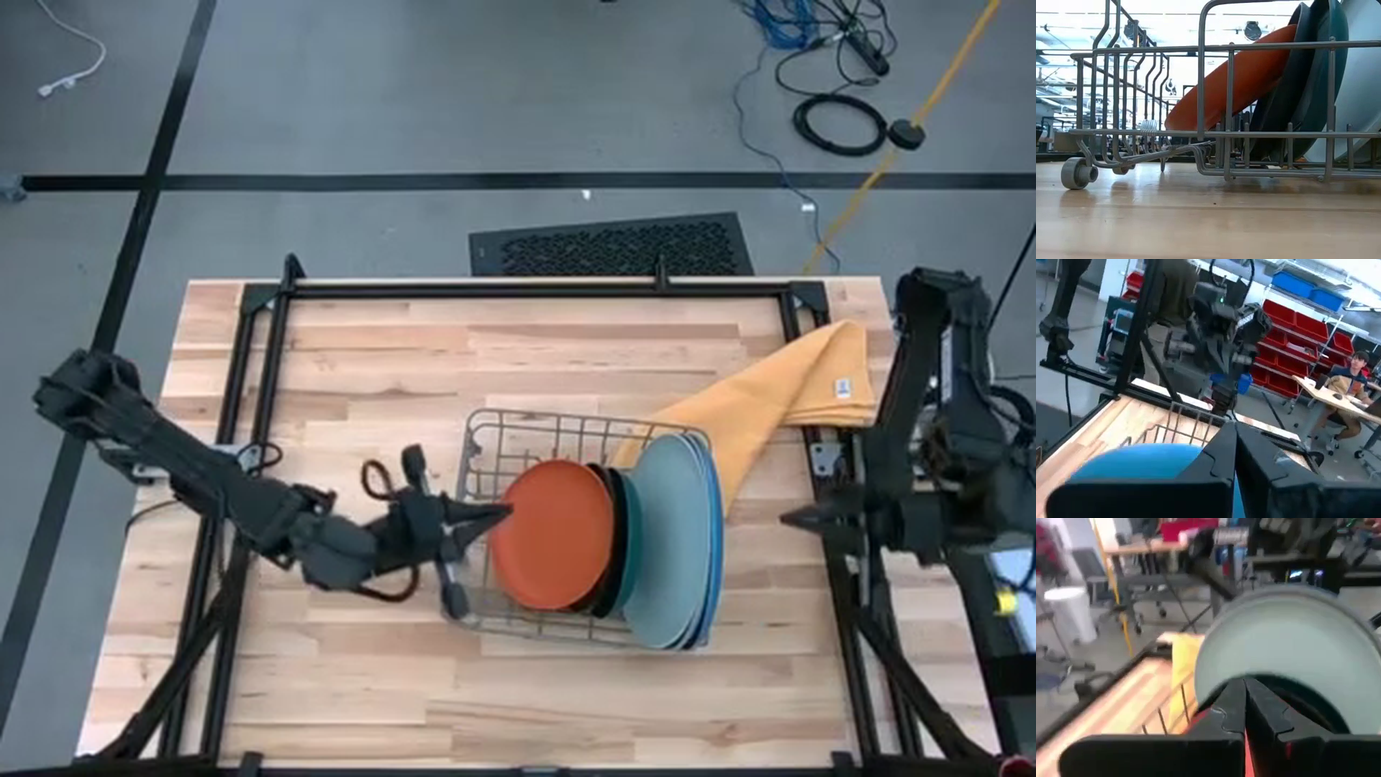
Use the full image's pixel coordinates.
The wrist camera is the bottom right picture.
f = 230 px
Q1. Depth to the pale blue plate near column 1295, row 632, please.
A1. Close to 27.7 centimeters.

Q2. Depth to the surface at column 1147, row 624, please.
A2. Close to 326.1 centimeters.

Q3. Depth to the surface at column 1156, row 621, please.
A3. Close to 335.8 centimeters.

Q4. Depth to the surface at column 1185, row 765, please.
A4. Close to 3.7 centimeters.

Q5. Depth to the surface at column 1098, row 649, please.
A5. Close to 275.0 centimeters.

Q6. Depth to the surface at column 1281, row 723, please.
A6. Close to 6.3 centimeters.

